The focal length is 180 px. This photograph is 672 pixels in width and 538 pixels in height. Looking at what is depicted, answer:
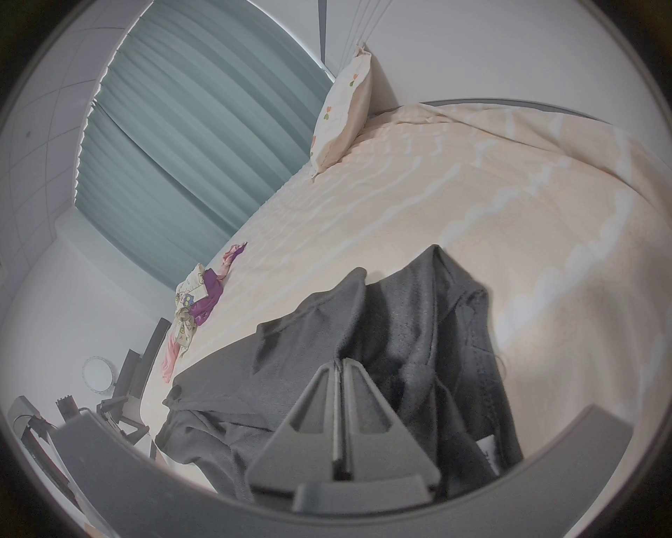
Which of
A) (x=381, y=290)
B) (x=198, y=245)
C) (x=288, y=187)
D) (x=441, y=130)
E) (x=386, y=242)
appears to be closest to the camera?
(x=381, y=290)

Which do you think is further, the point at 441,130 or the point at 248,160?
the point at 248,160

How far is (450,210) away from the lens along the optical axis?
137 millimetres

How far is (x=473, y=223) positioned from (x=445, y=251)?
0.033 meters

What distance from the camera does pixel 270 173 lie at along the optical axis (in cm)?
140.5

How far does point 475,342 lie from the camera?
2.77 inches

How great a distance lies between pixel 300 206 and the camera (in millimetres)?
452

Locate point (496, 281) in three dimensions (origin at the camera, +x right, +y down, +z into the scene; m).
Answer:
(0.092, 0.007, 0.082)

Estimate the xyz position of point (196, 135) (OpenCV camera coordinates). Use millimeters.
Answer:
(-1171, -1130, 1075)

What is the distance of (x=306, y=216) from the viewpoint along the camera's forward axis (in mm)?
365

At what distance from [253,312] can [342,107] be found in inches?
22.44

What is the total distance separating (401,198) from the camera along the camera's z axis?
7.77 inches

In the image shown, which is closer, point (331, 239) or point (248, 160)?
point (331, 239)

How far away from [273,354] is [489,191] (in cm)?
23.9

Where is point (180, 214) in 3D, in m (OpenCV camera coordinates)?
(-1.607, -0.570, 1.477)

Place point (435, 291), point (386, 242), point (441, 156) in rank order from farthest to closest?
1. point (441, 156)
2. point (386, 242)
3. point (435, 291)

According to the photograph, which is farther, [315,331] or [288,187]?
[288,187]

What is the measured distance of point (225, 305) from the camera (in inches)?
15.70

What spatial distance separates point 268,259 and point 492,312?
371 millimetres

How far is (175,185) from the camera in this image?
1.289 m

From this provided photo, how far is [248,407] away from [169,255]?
8.460 ft

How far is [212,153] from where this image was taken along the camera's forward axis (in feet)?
3.966

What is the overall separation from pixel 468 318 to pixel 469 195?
4.58 inches
